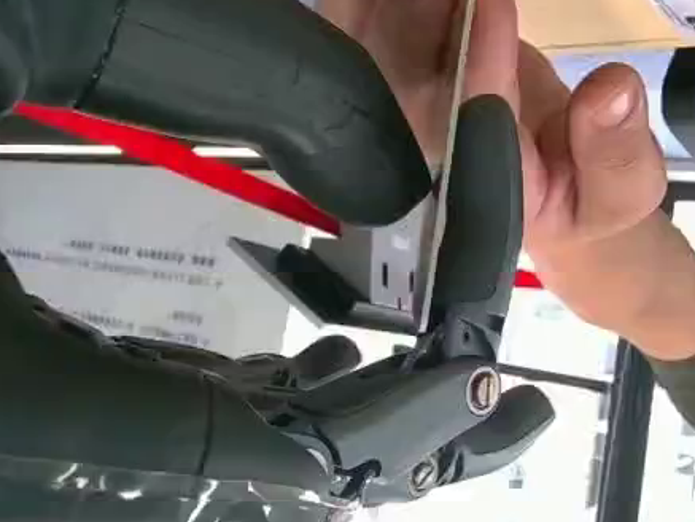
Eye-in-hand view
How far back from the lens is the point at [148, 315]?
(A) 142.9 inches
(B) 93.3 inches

(A)

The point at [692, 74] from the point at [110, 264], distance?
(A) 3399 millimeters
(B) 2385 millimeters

(A)

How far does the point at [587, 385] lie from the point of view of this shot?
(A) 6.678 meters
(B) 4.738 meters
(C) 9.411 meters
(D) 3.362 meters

(D)

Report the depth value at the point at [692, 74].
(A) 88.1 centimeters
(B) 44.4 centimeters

(A)

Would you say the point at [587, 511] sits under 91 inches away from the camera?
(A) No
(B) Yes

(A)

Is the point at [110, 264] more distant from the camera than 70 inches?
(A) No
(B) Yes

(B)

